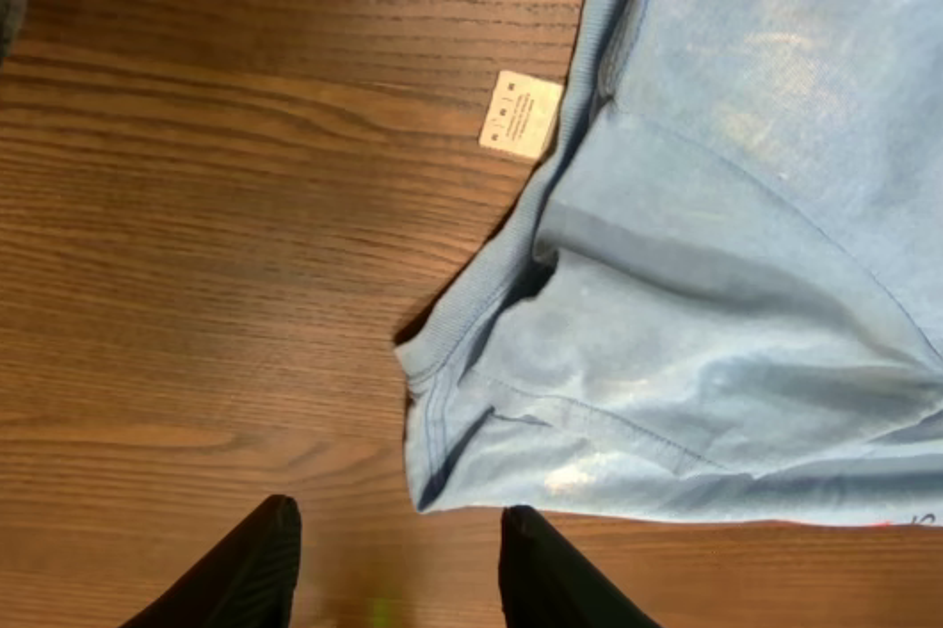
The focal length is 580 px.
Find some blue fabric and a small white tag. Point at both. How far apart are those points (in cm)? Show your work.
Blue fabric: pixel (712, 376), depth ≈ 26.3 cm
Small white tag: pixel (527, 96), depth ≈ 19.9 cm
Gap across the image ≈ 14.2 cm
Depth gap = 26.3 - 19.9 = 6.4 cm
Total distance = √(gap across the image² + depth gap²) = √(14.2² + 6.4²) = 15.6 cm
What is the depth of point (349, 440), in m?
0.279
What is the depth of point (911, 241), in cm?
23.0
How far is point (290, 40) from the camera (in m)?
0.188
